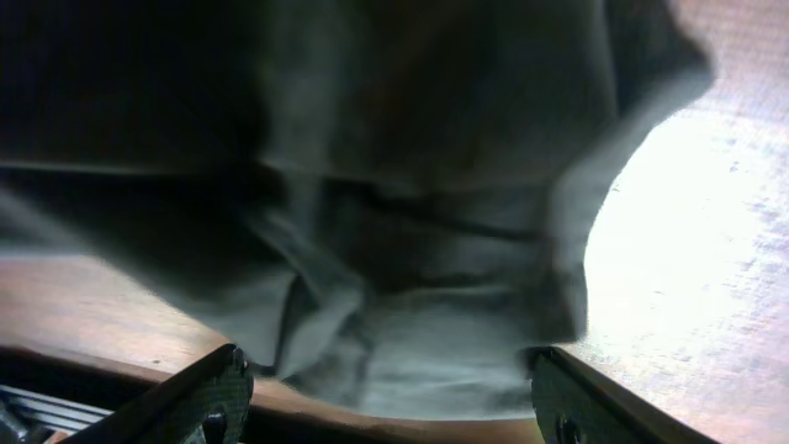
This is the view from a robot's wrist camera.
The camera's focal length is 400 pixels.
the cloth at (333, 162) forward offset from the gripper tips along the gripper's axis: 4.4 cm
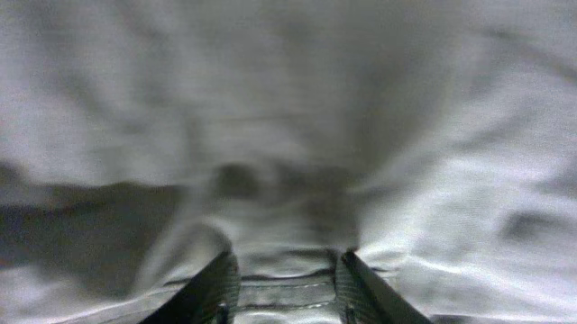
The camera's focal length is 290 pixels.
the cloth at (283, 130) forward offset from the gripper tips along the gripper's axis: 1.2 cm
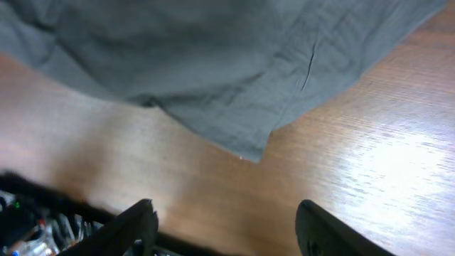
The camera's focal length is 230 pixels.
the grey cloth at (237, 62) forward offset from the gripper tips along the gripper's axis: 13.4 cm
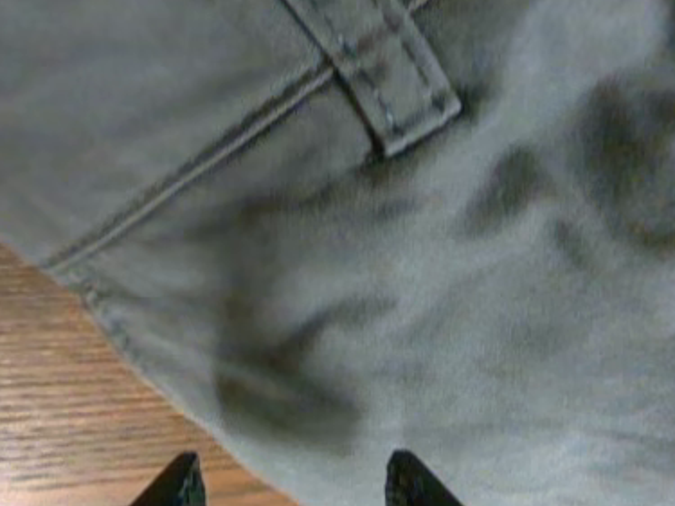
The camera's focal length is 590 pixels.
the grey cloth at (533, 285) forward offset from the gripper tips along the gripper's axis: 4.8 cm
